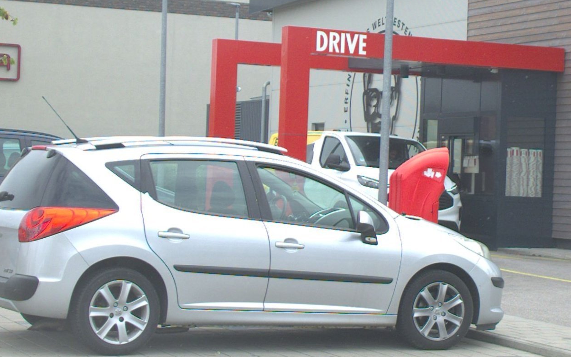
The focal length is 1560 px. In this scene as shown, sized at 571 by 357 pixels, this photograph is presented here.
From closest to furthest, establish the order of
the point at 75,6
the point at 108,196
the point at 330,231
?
the point at 108,196
the point at 330,231
the point at 75,6

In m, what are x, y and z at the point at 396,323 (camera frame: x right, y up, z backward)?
(0.82, -1.06, -11.58)

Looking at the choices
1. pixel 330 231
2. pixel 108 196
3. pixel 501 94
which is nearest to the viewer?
pixel 108 196

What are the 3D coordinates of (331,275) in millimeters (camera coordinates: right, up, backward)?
(332, -698, -11331)

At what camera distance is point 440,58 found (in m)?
25.6

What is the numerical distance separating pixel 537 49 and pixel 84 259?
1693 centimetres

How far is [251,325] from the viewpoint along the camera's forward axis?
11123 millimetres

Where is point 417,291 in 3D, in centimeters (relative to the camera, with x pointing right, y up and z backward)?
(98, -84, -1164)

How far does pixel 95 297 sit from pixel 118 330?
278 mm

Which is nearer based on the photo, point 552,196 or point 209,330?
point 209,330

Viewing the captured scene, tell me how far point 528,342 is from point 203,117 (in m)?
38.1

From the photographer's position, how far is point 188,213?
35.7ft

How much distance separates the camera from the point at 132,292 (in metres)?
10.7

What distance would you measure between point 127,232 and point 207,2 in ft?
130

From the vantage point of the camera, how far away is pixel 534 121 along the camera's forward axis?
28070 millimetres

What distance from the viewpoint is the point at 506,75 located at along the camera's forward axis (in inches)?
1053

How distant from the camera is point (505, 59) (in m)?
26.1

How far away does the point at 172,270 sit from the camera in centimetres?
1086

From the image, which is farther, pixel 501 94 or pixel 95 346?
pixel 501 94

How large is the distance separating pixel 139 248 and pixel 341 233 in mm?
1621

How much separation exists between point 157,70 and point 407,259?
3819 centimetres

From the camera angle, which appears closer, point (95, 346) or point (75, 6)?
point (95, 346)

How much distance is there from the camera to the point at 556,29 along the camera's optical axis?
27.4 meters
